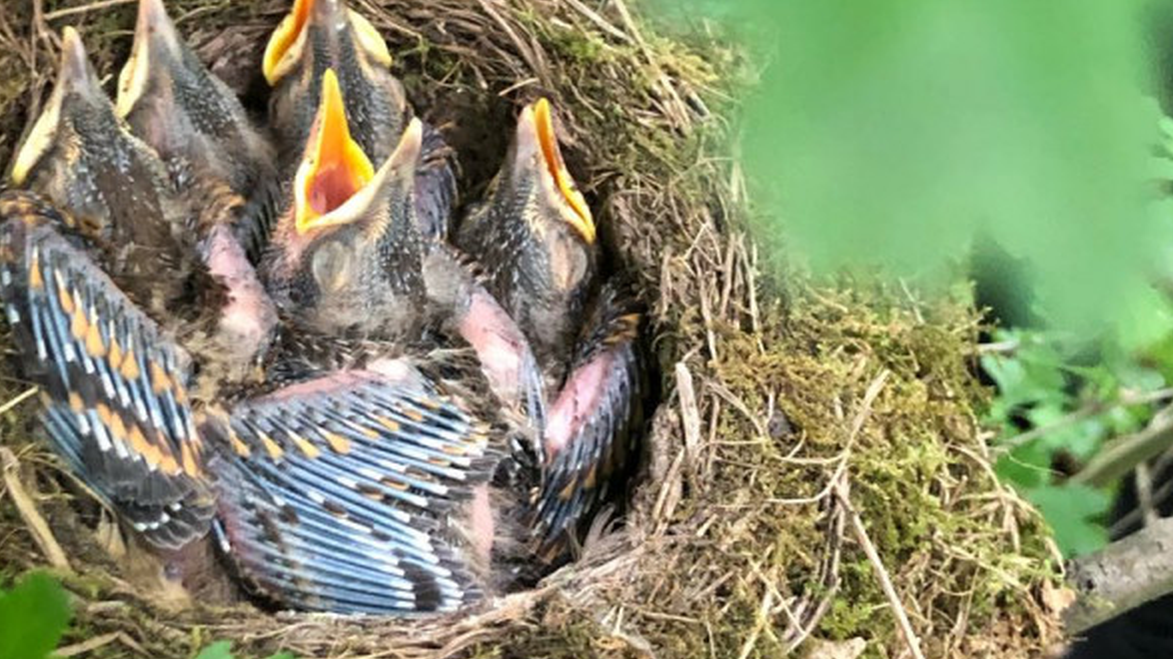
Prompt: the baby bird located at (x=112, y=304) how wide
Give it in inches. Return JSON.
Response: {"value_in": 1.4}

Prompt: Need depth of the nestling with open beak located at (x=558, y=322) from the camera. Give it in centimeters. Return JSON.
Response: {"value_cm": 33.2}

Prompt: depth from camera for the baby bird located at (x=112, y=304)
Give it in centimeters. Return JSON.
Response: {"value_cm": 29.8}

